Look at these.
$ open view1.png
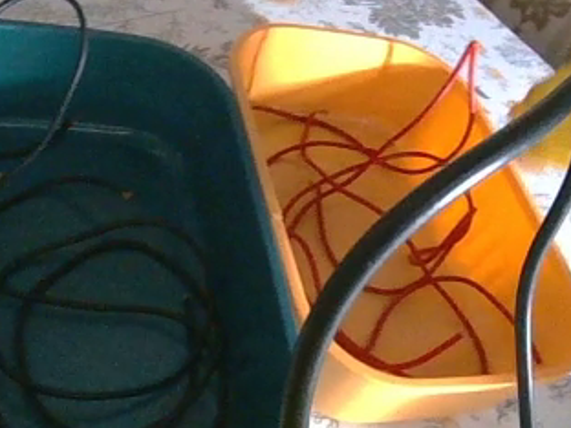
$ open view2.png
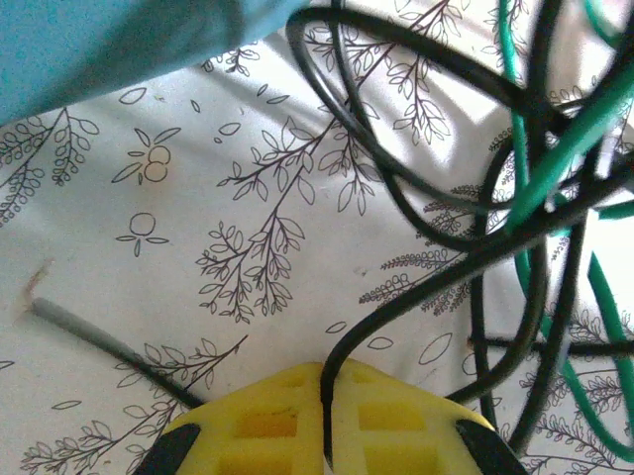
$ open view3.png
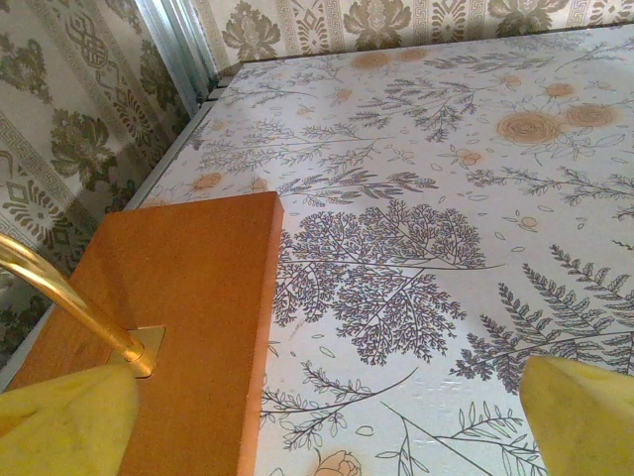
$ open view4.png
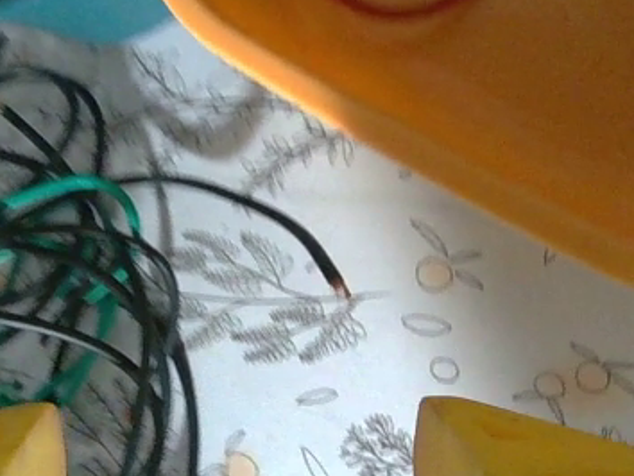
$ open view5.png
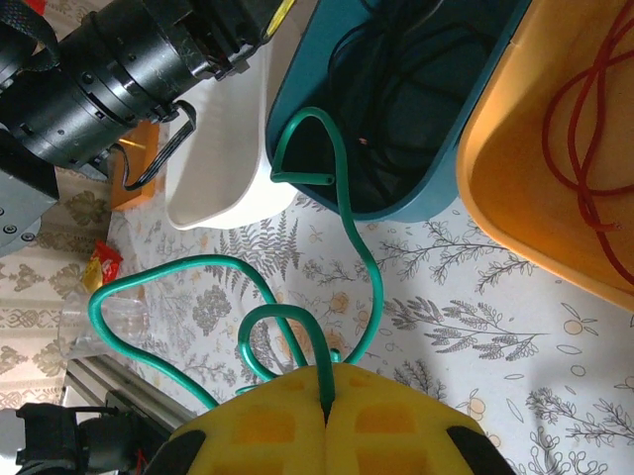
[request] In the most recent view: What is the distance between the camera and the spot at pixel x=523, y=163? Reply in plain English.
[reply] Around 230 mm.
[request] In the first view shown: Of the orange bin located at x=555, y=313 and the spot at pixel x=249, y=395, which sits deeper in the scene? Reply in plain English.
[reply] The orange bin located at x=555, y=313, by depth.
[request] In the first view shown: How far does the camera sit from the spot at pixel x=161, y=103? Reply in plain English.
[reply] I'd say 403 mm.
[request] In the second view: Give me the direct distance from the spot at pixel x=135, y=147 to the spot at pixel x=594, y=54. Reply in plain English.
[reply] Around 128 mm.
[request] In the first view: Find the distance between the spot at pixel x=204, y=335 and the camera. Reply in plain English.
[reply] Roughly 347 mm from the viewpoint.
